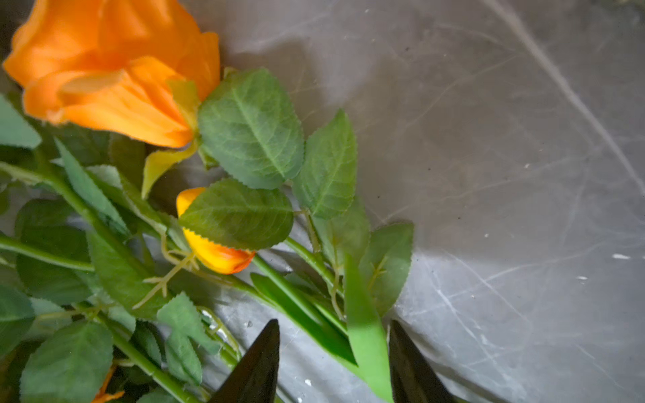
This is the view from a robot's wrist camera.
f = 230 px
[INFO] end effector aim correction toward the orange fabric rose near column 95, row 57 (cm): left by 7.8, up by 9.4
[INFO] distance from camera to the orange fabric rose near column 95, row 57 (cm): 7.4
